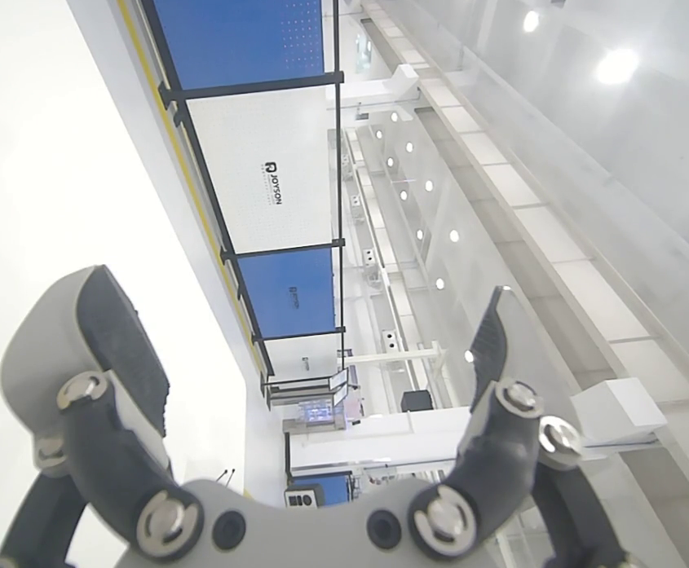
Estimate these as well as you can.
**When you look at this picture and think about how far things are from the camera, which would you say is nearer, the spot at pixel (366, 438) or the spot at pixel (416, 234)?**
the spot at pixel (366, 438)

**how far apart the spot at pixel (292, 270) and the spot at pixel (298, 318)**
about 0.66 m

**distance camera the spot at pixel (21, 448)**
about 0.24 m

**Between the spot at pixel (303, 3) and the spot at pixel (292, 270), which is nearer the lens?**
the spot at pixel (303, 3)

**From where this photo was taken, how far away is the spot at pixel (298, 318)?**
about 3.51 m

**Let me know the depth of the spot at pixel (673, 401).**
about 2.87 m

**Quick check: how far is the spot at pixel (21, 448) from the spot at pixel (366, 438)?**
about 4.35 m

